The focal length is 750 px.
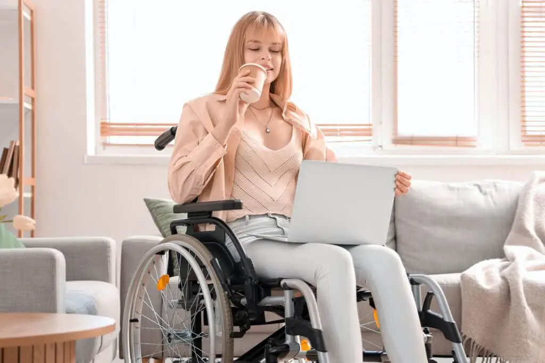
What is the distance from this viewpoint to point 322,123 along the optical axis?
393 cm

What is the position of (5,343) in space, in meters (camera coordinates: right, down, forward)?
(-0.46, 0.28, 1.30)

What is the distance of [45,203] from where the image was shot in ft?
12.2

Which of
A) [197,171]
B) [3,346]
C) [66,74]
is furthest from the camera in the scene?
[66,74]

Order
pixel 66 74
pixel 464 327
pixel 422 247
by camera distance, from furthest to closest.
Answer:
pixel 66 74
pixel 422 247
pixel 464 327

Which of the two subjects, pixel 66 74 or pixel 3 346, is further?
pixel 66 74

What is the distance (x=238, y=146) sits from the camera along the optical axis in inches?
82.0

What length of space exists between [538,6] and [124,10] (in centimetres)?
215

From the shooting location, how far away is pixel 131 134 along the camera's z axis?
3.89 m

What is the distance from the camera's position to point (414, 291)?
1.99 m

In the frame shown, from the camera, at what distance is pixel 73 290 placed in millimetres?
2328

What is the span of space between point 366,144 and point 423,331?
2076 millimetres

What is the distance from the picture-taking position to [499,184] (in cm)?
328

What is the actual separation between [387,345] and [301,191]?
1.33 feet

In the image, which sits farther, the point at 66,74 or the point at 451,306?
the point at 66,74

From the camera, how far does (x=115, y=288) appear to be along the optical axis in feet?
8.78

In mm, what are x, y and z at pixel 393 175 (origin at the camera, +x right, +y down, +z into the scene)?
(298, -14, 1843)

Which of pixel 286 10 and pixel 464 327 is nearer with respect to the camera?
pixel 464 327

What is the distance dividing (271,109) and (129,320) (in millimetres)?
750

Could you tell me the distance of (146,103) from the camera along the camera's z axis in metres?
3.92

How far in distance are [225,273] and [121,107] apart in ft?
7.38

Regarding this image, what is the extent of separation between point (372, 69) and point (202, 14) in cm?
94

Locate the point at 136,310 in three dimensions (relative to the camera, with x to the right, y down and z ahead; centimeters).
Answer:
(-37, 35, 204)
